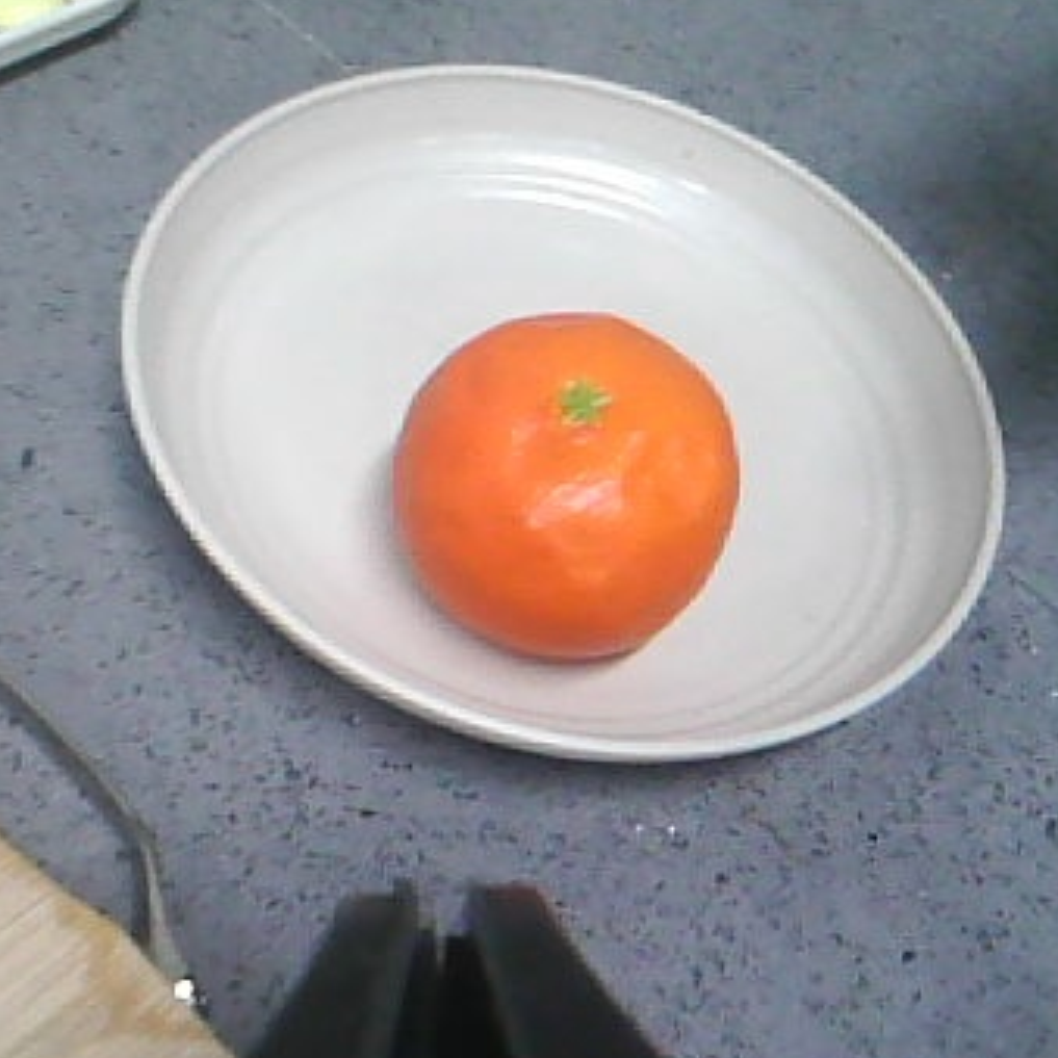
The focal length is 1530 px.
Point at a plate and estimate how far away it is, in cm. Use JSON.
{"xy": [391, 213], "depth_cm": 39.2}
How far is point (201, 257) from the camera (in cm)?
35.5
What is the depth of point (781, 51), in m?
0.472
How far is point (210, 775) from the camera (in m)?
0.302
